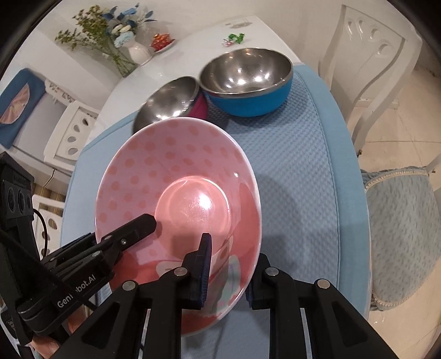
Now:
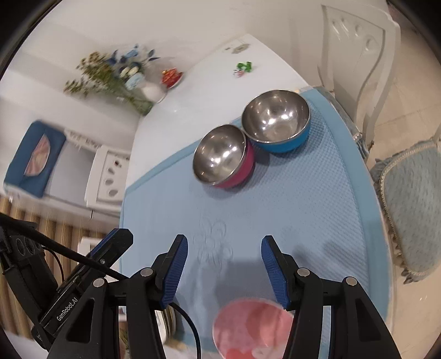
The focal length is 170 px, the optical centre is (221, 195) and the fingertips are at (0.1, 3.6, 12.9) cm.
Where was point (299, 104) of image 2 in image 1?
[279, 64]
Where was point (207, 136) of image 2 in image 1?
[160, 89]
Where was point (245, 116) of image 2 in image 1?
[209, 70]
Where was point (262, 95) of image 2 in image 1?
[236, 51]
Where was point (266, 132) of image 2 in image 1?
[231, 90]
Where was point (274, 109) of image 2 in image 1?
[247, 68]
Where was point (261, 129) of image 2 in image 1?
[226, 87]
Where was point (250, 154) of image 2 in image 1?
[200, 109]
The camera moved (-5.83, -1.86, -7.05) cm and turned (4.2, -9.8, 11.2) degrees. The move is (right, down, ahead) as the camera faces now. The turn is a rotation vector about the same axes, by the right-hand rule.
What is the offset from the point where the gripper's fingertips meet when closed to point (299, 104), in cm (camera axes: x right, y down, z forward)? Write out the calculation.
In image 1: (279, 64)
Lens distortion: too large to triangulate
Depth ≈ 22.9 cm
Right of the camera ≈ 12.7 cm
Down from the camera ≈ -14.9 cm
From the fingertips = (right, down, depth) - fingertips = (12.7, -14.9, 22.9) - (0.1, 3.6, 12.9) = (12.6, -18.5, 10.0) cm
Between the fingers? no
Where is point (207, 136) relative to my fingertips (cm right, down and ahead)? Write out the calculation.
In image 1: (160, 89)
Lens distortion: too large to triangulate
Depth ≈ 31.8 cm
Right of the camera ≈ -2.9 cm
Down from the camera ≈ -11.5 cm
From the fingertips = (right, down, depth) - fingertips = (-2.9, -11.5, 31.8) - (0.1, 3.6, 12.9) = (-3.0, -15.1, 18.9) cm
Between the fingers? no
